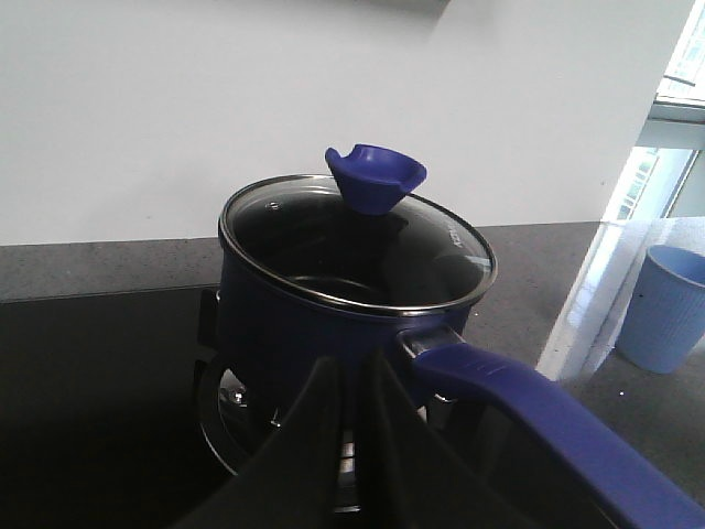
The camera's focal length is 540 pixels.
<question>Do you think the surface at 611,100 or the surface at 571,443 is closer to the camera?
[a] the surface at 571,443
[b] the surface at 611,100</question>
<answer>[a] the surface at 571,443</answer>
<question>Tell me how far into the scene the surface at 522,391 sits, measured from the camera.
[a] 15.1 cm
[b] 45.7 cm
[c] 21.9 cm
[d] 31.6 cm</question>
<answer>[c] 21.9 cm</answer>
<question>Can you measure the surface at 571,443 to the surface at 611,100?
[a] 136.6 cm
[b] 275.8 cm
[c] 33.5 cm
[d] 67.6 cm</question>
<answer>[d] 67.6 cm</answer>
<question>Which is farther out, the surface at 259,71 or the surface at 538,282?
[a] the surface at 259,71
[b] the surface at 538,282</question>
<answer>[b] the surface at 538,282</answer>
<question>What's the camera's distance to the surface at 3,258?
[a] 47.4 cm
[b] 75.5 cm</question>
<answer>[a] 47.4 cm</answer>
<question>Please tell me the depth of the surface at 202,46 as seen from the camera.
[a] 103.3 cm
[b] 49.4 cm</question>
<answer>[b] 49.4 cm</answer>
